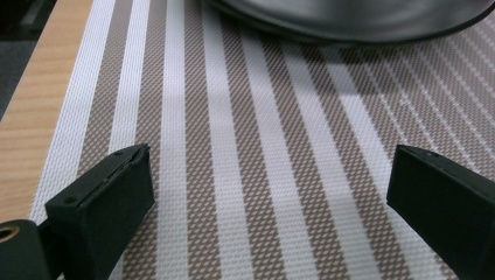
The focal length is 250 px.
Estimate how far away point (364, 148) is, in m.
0.117
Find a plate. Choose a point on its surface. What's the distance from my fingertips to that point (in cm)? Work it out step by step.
Where the fingertips would meet: pixel (269, 156), depth ~ 11.4 cm
Plate: pixel (350, 18), depth ~ 16.0 cm
Ahead = object depth - fingertip depth = 16.0 - 11.4 = 4.6 cm
Right of the fingertips ~ 5.6 cm
Down from the fingertips ~ -8.5 cm
Total distance = sqrt(ahead**2 + right**2 + down**2) = sqrt(4.6**2 + 5.6**2 + (-8.5)**2) = 11.2 cm
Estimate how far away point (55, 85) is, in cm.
12.9
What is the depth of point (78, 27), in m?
0.152
